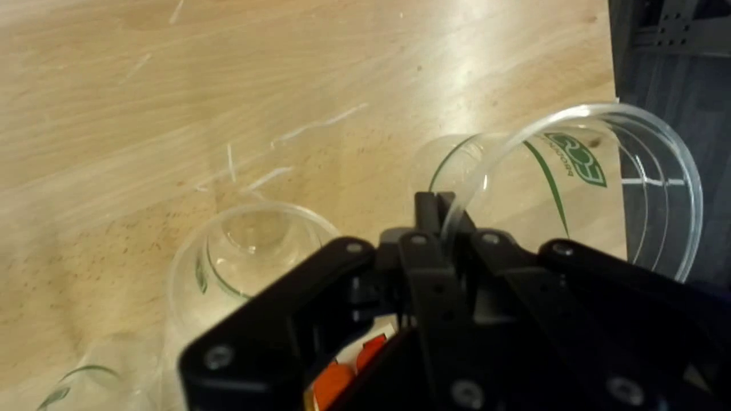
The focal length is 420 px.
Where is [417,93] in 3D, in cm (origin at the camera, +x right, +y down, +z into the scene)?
(3.8, -8.4, 30.8)

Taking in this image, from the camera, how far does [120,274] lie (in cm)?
28.8

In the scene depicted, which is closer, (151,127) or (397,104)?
(151,127)

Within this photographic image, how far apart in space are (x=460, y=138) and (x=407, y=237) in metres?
0.211

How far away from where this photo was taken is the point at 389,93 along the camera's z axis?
303 mm

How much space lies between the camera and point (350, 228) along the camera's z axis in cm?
32.2

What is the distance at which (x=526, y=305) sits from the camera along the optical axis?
0.089 meters

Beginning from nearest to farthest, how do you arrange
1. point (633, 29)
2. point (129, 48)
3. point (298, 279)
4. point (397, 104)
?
point (298, 279)
point (129, 48)
point (397, 104)
point (633, 29)

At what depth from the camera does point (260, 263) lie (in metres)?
0.312

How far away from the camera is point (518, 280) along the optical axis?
9.8 cm

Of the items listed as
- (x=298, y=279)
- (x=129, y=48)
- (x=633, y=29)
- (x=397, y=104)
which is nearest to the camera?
(x=298, y=279)

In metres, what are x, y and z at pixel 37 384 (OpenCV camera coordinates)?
(-0.229, 0.124, 0.293)

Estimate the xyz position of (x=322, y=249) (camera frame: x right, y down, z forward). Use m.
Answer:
(-0.012, 0.012, 0.121)

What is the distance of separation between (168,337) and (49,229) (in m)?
0.107

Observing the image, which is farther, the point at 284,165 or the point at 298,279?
the point at 284,165

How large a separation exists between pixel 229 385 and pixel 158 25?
0.831ft

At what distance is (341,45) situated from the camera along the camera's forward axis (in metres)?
0.286

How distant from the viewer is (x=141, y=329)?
30.2 centimetres

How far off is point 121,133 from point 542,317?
10.71 inches

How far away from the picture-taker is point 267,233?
307mm

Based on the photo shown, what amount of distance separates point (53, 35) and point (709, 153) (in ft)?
5.896
